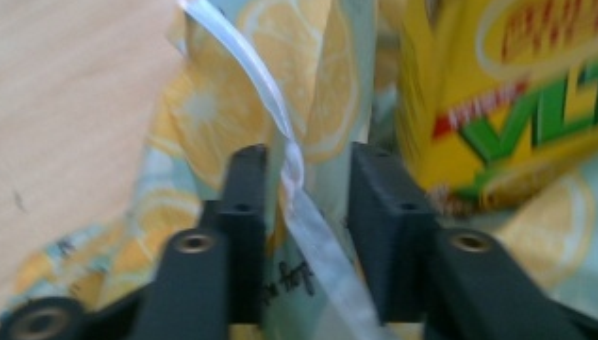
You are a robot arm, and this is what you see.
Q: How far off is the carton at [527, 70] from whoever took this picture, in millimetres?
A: 106
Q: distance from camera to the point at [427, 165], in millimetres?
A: 138
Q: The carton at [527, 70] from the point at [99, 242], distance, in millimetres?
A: 161
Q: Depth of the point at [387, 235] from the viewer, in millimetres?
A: 80
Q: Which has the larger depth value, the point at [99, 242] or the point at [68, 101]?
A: point at [68, 101]
